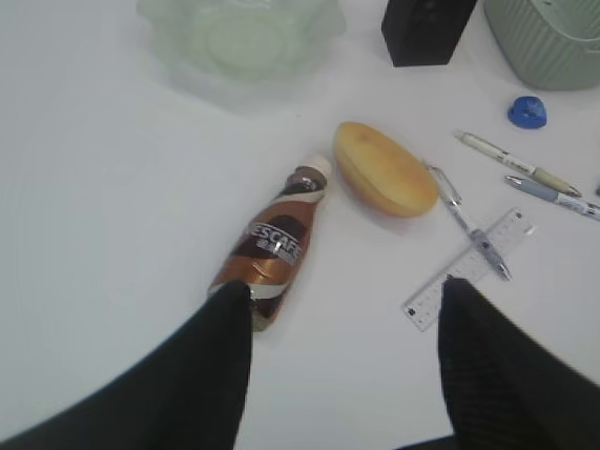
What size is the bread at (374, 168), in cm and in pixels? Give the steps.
Physical span ≈ 10.9 cm
Opposite edges: (334, 141), (432, 207)
Apparent span = √((432 - 334)² + (207 - 141)²) = 118 px
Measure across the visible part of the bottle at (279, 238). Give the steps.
Physical span ≈ 5.1 cm
Opposite edges: (251, 221), (304, 253)
Apparent span = √((304 - 251)² + (253 - 221)²) = 62 px
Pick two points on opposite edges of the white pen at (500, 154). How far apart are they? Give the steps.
Physical span ≈ 14.5 cm
Opposite edges: (455, 132), (580, 195)
Apparent span = √((580 - 455)² + (195 - 132)²) = 140 px
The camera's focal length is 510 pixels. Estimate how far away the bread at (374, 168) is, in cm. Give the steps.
Distance = focal length · physical span / apparent span = 510 · 10.9 / 118 = 47.1 cm
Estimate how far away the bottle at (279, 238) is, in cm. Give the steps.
Distance = focal length · physical span / apparent span = 510 · 5.1 / 62 = 42.0 cm
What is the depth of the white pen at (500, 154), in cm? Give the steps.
Distance = focal length · physical span / apparent span = 510 · 14.5 / 140 = 52.8 cm
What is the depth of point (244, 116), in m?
0.55
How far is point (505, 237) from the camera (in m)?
0.50
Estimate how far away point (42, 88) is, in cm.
52.6
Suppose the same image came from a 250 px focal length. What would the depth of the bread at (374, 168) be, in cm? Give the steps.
Distance = focal length · physical span / apparent span = 250 · 10.9 / 118 = 23.1 cm
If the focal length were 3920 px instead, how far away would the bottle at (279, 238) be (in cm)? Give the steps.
Distance = focal length · physical span / apparent span = 3920 · 5.1 / 62 = 322.5 cm
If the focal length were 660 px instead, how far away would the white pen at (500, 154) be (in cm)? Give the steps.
Distance = focal length · physical span / apparent span = 660 · 14.5 / 140 = 68.4 cm
